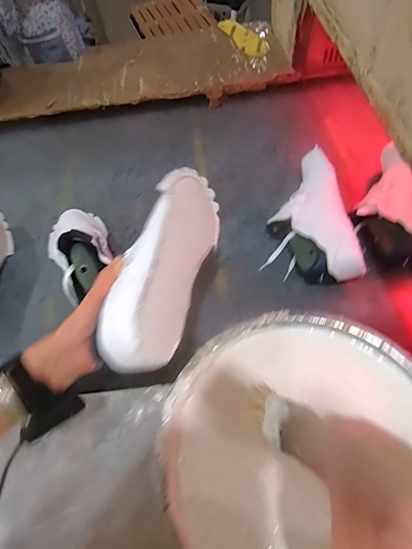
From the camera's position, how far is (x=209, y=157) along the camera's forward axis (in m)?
0.808

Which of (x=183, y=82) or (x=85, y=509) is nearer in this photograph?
(x=85, y=509)

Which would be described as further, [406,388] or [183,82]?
[183,82]

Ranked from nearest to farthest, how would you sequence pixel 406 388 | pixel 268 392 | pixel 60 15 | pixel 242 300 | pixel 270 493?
pixel 268 392 < pixel 270 493 < pixel 406 388 < pixel 242 300 < pixel 60 15

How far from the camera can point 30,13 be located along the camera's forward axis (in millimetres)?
967

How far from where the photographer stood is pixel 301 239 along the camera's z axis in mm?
598

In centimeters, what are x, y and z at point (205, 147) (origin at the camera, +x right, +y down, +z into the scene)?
(-0.1, -31.1, 82.8)

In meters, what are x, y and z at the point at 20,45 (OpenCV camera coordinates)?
(-0.572, -0.706, 1.049)

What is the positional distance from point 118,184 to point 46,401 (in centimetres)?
54.6

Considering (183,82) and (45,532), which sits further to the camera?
(183,82)

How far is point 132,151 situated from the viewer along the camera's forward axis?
836 mm

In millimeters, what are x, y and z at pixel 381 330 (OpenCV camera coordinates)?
(291, 92, 564)

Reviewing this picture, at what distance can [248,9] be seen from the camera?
1567mm

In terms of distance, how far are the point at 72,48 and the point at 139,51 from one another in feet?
0.751

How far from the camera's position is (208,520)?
1.164 feet

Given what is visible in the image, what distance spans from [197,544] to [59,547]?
0.205m

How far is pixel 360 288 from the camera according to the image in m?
0.589

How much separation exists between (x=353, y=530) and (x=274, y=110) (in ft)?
2.909

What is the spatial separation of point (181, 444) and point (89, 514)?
172 millimetres

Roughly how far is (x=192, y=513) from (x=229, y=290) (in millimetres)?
349

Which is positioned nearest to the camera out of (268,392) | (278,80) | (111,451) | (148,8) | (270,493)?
(268,392)

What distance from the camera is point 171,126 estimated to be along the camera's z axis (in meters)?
0.864

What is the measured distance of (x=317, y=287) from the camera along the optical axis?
0.604 meters
